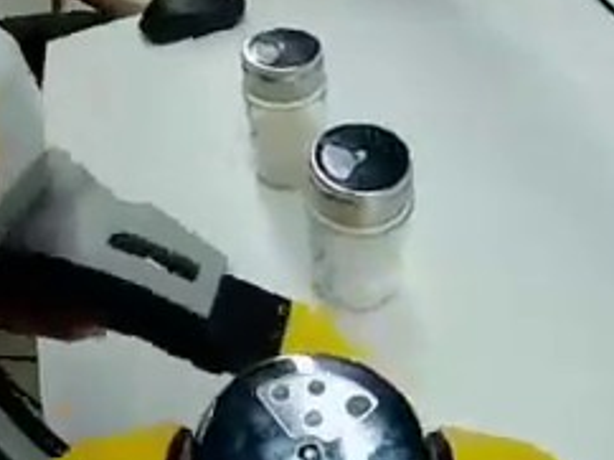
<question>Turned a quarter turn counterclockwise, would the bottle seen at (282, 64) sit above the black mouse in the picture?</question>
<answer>yes</answer>
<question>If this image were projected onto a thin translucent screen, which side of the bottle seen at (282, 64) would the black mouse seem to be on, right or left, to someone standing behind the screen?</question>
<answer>right</answer>
